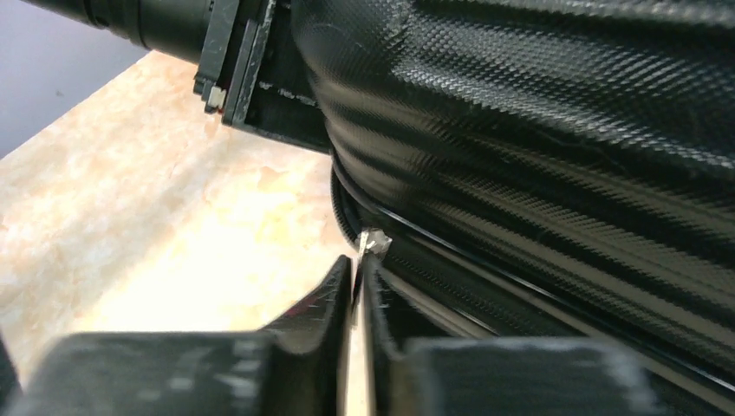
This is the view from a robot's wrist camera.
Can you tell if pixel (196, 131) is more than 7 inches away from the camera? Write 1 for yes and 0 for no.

1

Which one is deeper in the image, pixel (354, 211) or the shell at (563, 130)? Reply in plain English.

Pixel (354, 211).

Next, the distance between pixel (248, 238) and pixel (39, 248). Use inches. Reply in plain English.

Roughly 8.6 inches.

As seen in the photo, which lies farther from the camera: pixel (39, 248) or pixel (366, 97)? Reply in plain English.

Pixel (39, 248) is more distant.

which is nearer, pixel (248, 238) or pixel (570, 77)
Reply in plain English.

Pixel (570, 77) sits closer.

